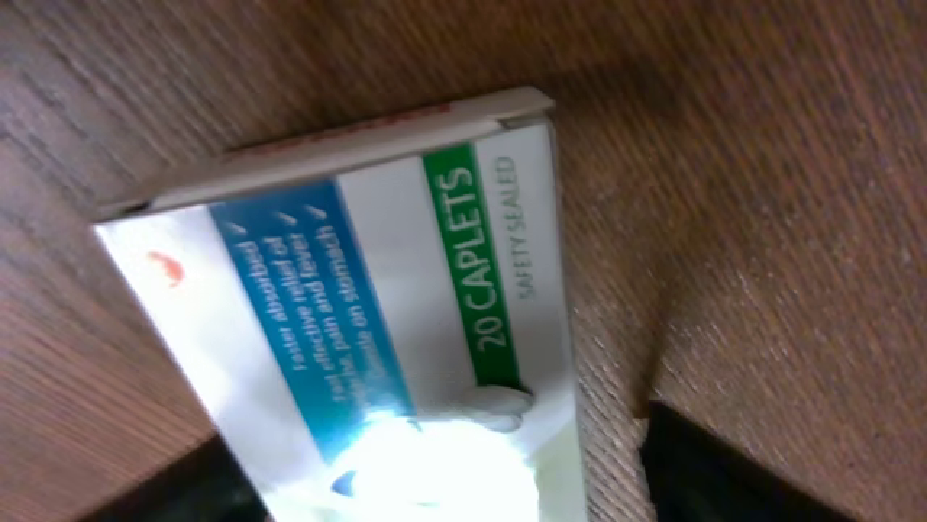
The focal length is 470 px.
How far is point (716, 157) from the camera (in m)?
0.079
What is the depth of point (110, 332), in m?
0.088
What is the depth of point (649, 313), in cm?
9.2
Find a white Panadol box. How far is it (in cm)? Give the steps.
Position in the image: (342, 273)
Endpoints: (163, 337), (564, 303)
Span in the image = sqrt((564 - 163)^2 + (337 - 303)^2) = 402 px
True span: about 4.8 cm
Distance = focal length * true span / span in the image = 470 * 4.8 / 402 = 5.6 cm
